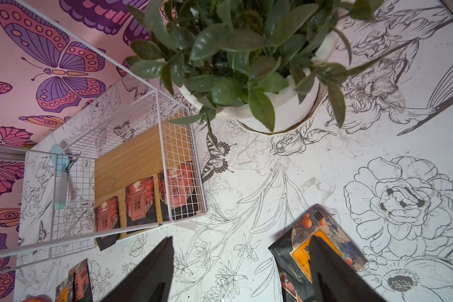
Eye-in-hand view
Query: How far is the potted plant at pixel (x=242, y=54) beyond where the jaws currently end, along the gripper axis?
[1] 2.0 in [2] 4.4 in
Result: 1
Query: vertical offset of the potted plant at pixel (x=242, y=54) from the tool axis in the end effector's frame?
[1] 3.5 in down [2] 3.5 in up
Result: 2
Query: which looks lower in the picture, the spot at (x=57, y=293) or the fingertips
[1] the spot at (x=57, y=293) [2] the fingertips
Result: 1
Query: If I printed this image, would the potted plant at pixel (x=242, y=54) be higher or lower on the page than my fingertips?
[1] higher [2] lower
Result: 1
